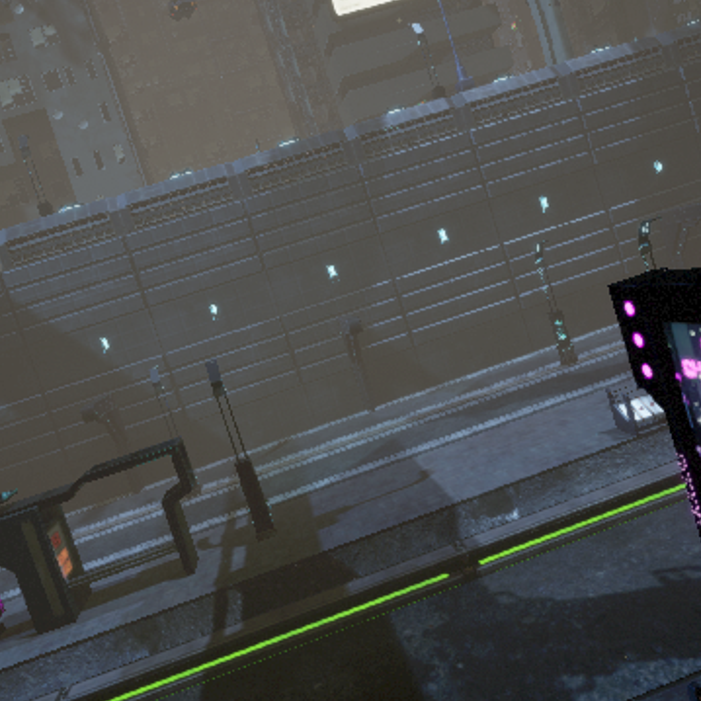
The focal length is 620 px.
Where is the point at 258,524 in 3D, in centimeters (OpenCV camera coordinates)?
(-281, 522, 1910)

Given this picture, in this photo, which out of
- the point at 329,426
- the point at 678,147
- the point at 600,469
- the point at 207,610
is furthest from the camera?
the point at 678,147

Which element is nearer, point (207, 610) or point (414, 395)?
point (207, 610)

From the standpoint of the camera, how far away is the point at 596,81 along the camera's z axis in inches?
1291

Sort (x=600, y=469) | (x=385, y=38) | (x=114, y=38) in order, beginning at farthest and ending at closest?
1. (x=114, y=38)
2. (x=385, y=38)
3. (x=600, y=469)

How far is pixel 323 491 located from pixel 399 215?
15421 mm

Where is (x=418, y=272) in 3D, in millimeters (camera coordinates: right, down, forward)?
(3434, -4046, 31800)

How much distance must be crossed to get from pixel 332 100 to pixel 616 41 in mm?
23412

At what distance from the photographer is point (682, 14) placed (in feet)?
144

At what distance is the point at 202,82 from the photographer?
213ft

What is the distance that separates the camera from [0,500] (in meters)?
17.3

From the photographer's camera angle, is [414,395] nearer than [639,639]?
No

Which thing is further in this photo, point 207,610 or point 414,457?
point 414,457

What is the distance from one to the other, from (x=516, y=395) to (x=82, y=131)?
113 feet

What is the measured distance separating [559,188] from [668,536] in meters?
22.2

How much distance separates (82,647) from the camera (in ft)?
53.7

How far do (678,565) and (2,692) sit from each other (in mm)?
16473

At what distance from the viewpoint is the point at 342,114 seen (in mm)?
45274

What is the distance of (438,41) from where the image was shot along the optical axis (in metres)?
42.6

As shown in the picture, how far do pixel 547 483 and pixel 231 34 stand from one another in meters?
63.5

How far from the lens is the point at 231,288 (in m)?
30.7

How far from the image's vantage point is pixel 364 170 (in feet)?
102

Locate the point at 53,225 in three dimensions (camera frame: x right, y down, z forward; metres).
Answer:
(-14.41, -6.11, 29.56)
